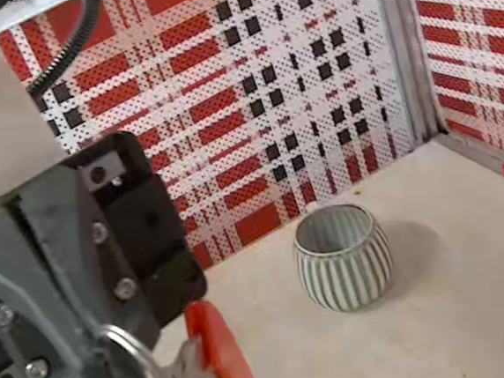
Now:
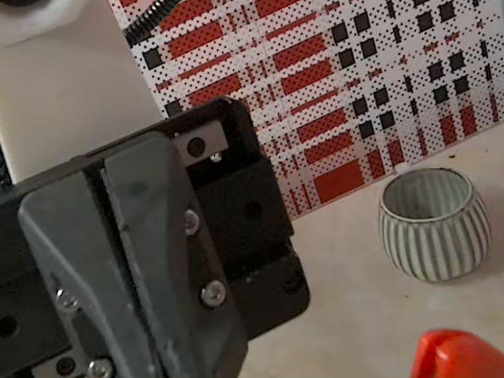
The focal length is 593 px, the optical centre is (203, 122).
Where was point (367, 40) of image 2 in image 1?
[275, 91]
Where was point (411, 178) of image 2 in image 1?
[320, 215]
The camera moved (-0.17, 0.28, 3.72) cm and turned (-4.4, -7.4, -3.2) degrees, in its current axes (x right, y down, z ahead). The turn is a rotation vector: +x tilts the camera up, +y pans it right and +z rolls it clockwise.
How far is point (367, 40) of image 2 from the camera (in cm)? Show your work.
In image 1: (275, 91)
Lens distortion: small, but non-square pixels can throw off triangulation
Depth by eye ≈ 75.7 cm
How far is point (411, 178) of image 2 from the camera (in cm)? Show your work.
In image 1: (320, 215)
Lens distortion: small, but non-square pixels can throw off triangulation
Depth by eye ≈ 60.9 cm
